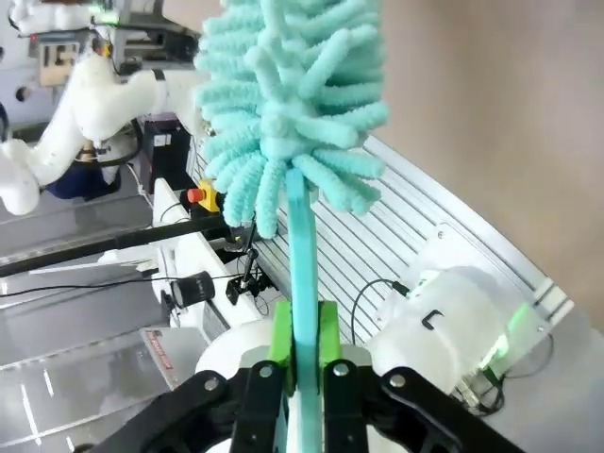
Input: Camera-to-spot at pixel (x=542, y=427) range (metres)?
Output: 0.635 m.
Input: Report the depth value at the spot at pixel (x=319, y=328). Measure in metres.
Output: 0.123 m.
Input: Estimate the camera's range to the spot at pixel (x=310, y=368). Measure in metres.
Output: 0.122 m.
